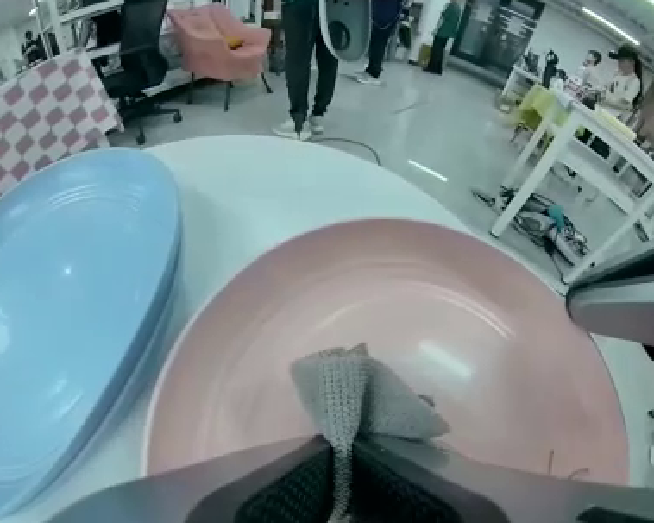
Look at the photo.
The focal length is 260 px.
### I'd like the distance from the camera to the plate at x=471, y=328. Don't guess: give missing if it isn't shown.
The estimated depth of the plate at x=471, y=328 from the camera is 15.6 cm.

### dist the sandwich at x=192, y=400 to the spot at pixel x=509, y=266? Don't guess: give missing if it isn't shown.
missing

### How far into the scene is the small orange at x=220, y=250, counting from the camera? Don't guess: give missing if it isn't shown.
missing

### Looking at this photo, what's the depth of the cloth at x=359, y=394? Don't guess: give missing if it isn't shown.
In camera coordinates, the cloth at x=359, y=394 has a depth of 8.8 cm.

